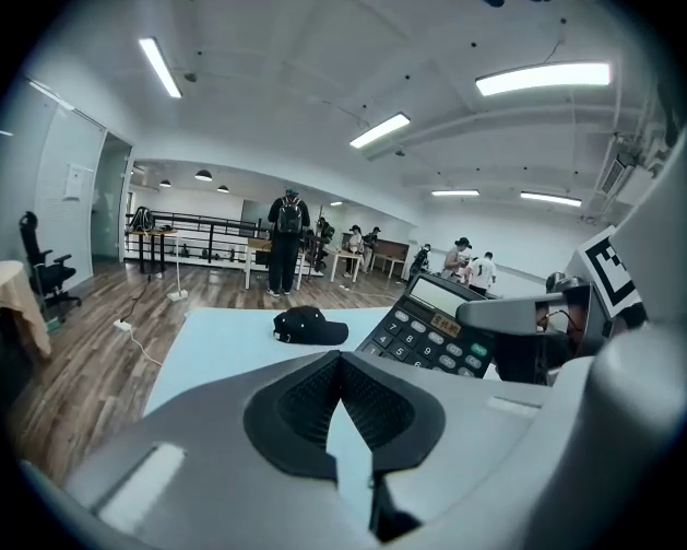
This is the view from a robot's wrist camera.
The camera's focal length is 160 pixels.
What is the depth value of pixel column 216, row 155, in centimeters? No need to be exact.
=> Close to 227 cm.
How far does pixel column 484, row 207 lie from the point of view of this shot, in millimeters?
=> Maybe 3666 mm.
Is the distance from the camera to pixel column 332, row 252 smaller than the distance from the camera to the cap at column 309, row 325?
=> No.
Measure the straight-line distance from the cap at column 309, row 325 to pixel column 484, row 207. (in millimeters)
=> Roughly 5590 mm.
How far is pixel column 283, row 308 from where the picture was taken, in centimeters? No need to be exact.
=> Its depth is about 217 cm.
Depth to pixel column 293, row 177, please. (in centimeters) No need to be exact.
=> The depth is 319 cm.
